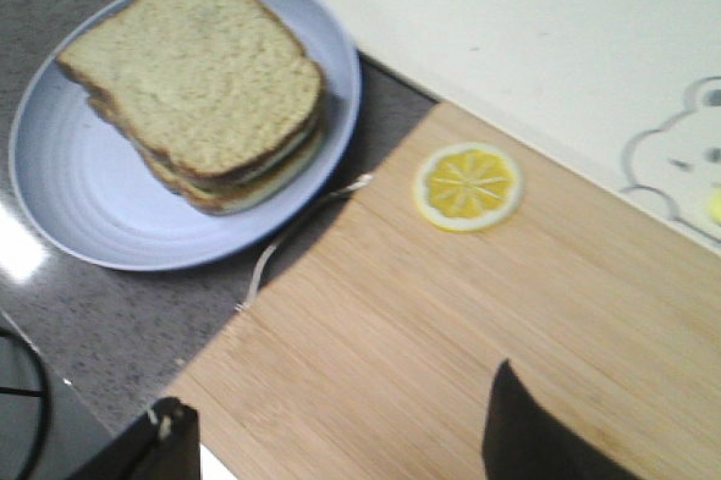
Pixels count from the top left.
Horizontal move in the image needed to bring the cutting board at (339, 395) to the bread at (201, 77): left.
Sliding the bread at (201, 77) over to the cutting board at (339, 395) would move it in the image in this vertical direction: down.
